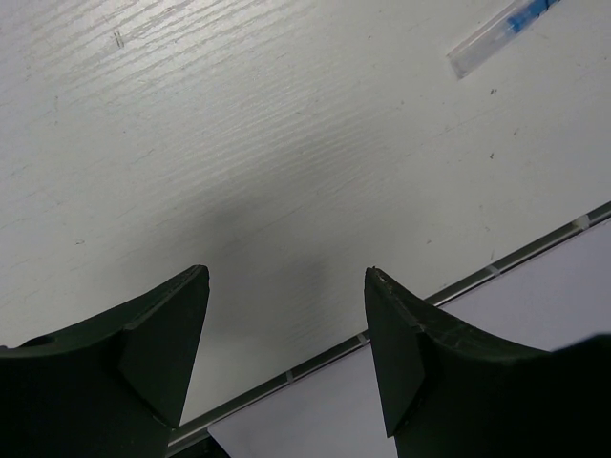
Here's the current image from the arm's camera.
### You're trying to reach the blue pen at pixel 514,16. Move left or right?
right

### I need the approach-axis distance from the fingertips to the blue pen at pixel 514,16. In cm, please. Number only.
11.7

